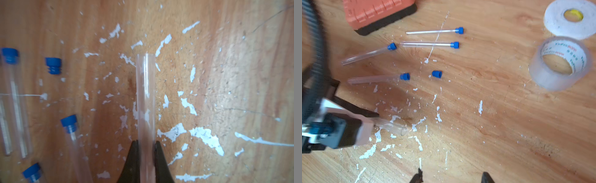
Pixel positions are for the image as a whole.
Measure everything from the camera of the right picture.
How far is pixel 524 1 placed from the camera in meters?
0.410

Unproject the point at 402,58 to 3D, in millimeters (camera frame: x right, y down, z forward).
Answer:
(-121, -79, 389)

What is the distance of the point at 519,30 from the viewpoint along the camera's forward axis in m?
0.372

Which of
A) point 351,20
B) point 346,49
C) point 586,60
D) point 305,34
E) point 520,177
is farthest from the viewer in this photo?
point 305,34

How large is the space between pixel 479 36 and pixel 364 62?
0.312m

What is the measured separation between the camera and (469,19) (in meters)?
0.412

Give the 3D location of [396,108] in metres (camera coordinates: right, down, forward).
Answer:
(-0.119, 0.035, 0.333)

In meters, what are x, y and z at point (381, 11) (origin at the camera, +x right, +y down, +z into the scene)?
(-0.182, -0.203, 0.410)

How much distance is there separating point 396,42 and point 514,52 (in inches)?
12.34

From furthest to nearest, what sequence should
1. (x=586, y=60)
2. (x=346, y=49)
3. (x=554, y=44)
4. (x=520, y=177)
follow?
(x=346, y=49) > (x=554, y=44) > (x=586, y=60) > (x=520, y=177)

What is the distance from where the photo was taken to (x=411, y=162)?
11.01 inches

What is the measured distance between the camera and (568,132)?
0.261m

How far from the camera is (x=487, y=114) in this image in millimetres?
297

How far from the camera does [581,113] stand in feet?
0.888

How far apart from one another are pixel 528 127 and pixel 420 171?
22.1cm

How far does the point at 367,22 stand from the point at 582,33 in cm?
53.5

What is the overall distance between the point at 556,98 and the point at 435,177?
0.275 m

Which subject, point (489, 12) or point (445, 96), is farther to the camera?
point (489, 12)

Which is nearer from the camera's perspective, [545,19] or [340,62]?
[545,19]

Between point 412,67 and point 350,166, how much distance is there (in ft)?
0.784

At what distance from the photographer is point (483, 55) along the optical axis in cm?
35.6

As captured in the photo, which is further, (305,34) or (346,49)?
(305,34)

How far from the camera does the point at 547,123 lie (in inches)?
10.72
